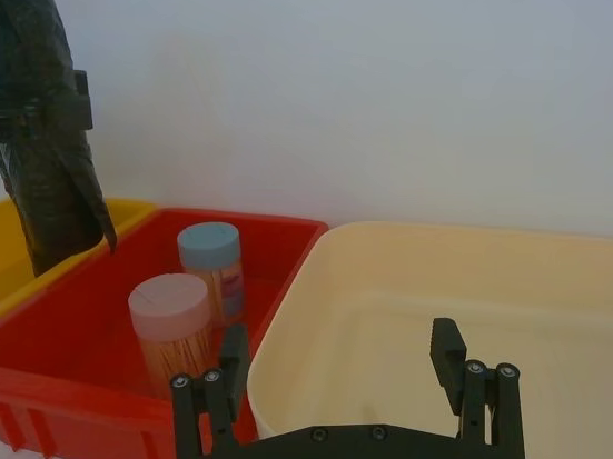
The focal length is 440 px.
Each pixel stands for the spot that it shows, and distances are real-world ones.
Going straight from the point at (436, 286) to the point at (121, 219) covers 32.1 centimetres.
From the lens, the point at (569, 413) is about 27.3 centimetres away.
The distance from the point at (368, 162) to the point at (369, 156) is 0.6 centimetres.
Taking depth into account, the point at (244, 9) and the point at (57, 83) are 18.2 centimetres apart.
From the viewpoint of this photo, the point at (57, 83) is 23.2 centimetres away.
